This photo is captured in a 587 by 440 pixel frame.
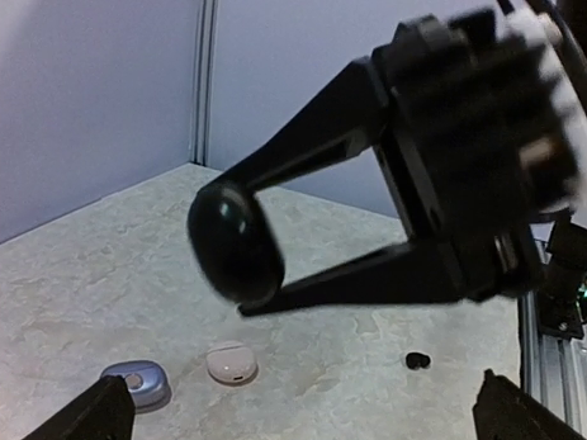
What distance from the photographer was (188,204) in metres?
0.750

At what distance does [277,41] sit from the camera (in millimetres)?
837

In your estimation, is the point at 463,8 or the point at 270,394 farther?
the point at 463,8

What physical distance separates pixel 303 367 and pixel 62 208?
1.652 feet

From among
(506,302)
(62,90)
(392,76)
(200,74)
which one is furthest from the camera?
(200,74)

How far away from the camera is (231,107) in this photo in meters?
0.941

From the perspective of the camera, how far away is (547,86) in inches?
4.27

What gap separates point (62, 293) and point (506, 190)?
0.510 meters

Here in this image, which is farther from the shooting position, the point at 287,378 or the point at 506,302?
the point at 506,302

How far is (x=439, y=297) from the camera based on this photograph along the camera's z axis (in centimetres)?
12.4

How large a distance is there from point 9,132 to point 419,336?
2.055 feet

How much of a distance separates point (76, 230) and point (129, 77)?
11.99 inches

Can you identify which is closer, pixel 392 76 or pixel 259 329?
pixel 392 76

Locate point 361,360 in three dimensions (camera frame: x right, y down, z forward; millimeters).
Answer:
(72, 151, 442)

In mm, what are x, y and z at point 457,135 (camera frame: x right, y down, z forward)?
(46, -24, 114)

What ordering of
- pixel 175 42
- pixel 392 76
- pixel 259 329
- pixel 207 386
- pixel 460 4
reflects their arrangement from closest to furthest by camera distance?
pixel 392 76 → pixel 207 386 → pixel 259 329 → pixel 460 4 → pixel 175 42

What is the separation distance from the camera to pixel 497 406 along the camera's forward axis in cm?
9.4

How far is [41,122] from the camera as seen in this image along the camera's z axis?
0.583 m

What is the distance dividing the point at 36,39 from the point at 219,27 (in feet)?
1.486

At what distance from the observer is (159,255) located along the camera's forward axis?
590 mm

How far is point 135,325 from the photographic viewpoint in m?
0.453

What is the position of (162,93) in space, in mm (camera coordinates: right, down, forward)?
(-271, -258, 836)

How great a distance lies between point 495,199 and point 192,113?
91.9cm
